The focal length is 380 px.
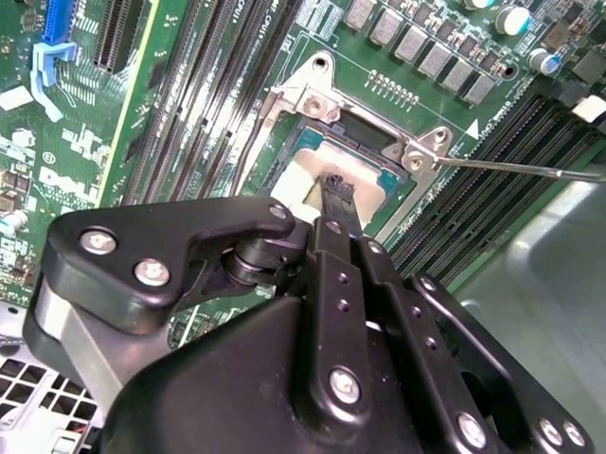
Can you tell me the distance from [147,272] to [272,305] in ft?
0.089

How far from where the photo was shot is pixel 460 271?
0.188 m

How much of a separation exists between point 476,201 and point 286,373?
0.132 metres

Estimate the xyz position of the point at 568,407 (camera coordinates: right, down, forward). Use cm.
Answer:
(9.3, 6.3, 12.9)

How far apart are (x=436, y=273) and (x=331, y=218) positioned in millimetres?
86

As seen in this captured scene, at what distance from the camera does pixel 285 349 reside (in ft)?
0.236

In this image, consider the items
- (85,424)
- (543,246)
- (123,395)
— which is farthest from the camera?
(85,424)

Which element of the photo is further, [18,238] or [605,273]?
[18,238]

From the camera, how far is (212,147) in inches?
5.96

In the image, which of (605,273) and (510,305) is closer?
(605,273)

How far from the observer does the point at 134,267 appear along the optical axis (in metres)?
0.070

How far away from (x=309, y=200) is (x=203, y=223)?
73 mm

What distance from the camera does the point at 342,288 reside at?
3.52 inches

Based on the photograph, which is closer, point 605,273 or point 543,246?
point 605,273

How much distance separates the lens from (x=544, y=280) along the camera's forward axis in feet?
0.521

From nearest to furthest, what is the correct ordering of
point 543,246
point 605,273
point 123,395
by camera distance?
point 123,395
point 605,273
point 543,246

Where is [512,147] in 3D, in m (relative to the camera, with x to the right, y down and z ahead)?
(0.086, -0.032, 0.152)

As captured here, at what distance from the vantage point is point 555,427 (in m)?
0.081

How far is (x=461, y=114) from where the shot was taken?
14.5cm

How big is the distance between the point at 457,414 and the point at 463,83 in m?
0.113

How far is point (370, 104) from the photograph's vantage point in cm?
14.3

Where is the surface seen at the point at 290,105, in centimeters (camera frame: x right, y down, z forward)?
(-0.5, -4.5, 14.2)

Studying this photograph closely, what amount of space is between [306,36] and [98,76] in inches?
3.09
